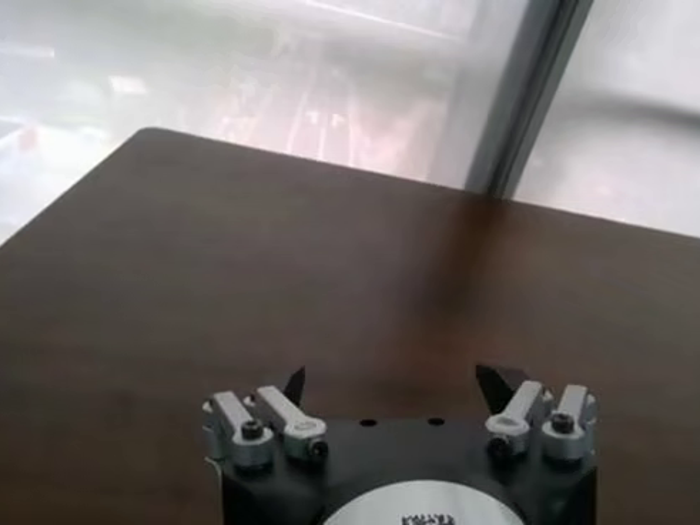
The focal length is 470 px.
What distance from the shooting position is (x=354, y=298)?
1.348 feet

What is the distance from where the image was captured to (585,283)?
0.509m

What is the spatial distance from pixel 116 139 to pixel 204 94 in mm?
170

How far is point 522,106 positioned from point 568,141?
0.410ft

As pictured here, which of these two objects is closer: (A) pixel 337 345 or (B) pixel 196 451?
(B) pixel 196 451

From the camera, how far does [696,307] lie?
511 mm

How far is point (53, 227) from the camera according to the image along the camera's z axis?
0.408 m

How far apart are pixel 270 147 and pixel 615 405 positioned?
2.114 ft

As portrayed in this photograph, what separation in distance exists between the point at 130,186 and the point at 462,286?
35.1 centimetres

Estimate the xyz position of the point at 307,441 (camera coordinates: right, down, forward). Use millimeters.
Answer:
(-14, 58, 153)

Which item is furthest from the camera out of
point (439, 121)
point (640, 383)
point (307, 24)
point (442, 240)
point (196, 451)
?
point (439, 121)

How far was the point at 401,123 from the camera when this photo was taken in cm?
78.6

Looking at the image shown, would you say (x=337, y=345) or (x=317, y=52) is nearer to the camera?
(x=337, y=345)

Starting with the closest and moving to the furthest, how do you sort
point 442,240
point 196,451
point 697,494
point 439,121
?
point 196,451, point 697,494, point 442,240, point 439,121

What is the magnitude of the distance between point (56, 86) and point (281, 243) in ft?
1.805

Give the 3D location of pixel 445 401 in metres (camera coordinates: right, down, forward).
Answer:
(0.069, 0.100, 0.333)

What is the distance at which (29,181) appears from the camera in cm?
82.6

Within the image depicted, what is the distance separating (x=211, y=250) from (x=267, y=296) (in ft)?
0.253

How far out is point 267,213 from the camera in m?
0.499

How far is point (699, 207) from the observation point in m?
0.880

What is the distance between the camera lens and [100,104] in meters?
0.765

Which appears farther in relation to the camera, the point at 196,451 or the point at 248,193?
the point at 248,193

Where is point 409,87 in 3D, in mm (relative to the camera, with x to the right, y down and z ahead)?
(97, -282, 754)
